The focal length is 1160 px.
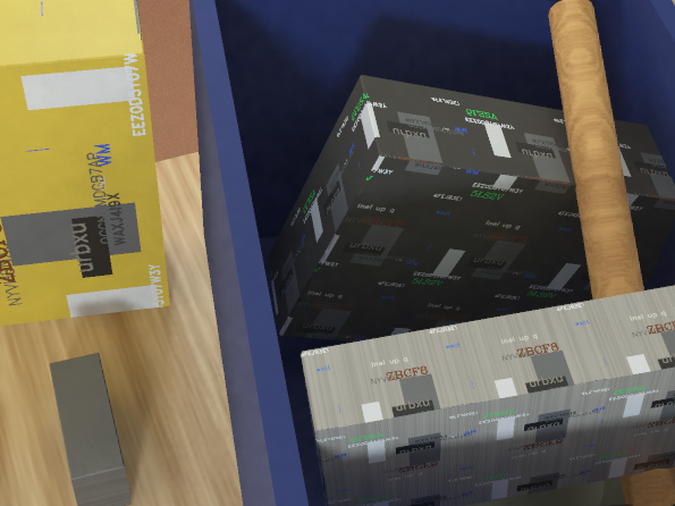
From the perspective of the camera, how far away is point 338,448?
46.3 centimetres

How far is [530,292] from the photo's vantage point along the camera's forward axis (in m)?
0.67

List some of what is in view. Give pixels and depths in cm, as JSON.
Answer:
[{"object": "block", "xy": [90, 435], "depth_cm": 64.8}, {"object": "box", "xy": [447, 214], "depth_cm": 60.6}]

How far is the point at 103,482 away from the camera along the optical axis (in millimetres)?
642

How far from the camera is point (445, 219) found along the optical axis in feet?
2.00

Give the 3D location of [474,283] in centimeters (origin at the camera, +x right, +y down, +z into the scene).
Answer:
(7.7, 1.7, 65.8)

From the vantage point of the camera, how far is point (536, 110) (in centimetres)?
63.3

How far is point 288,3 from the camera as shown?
2.167 feet

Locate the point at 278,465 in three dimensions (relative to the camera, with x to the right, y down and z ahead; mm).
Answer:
(-22, 80, 437)

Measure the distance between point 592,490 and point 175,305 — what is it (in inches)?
11.98

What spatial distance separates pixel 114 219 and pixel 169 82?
443mm

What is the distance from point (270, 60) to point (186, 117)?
1.568 feet

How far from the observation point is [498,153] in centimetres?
59.7

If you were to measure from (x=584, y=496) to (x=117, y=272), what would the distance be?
0.32m

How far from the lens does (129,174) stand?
66.9 cm
